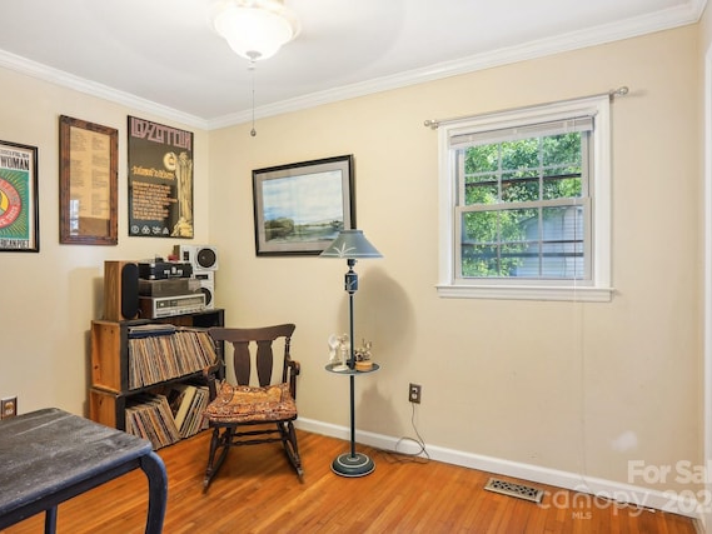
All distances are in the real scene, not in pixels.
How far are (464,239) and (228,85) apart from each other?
6.24 feet

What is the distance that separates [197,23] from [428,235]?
1.72m

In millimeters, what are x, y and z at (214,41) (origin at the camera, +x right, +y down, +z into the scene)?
(-768, -1224, 2366)

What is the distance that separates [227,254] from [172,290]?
709 mm

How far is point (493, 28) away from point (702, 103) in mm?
1040

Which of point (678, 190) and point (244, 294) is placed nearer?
point (678, 190)

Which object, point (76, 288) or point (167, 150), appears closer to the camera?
point (76, 288)

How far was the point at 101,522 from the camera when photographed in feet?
6.90

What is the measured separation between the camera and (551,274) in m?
2.49

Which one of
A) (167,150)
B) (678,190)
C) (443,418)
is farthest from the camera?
(167,150)

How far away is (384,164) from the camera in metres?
2.91

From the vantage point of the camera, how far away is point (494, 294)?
2.56m

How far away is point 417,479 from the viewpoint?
2.52m

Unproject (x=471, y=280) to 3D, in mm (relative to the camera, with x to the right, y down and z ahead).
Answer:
(716, 86, 2708)

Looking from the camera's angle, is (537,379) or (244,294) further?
(244,294)

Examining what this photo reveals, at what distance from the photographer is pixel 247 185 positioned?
3572mm

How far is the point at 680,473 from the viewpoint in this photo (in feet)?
7.03

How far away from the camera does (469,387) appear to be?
2645 millimetres

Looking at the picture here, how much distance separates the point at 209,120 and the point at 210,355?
197 centimetres

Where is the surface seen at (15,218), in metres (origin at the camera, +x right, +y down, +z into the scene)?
(-2.00, -0.29, 2.56)

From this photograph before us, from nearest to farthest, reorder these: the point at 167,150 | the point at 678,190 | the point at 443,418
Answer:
the point at 678,190 → the point at 443,418 → the point at 167,150

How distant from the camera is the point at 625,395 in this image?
2250 millimetres

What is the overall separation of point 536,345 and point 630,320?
1.58 feet
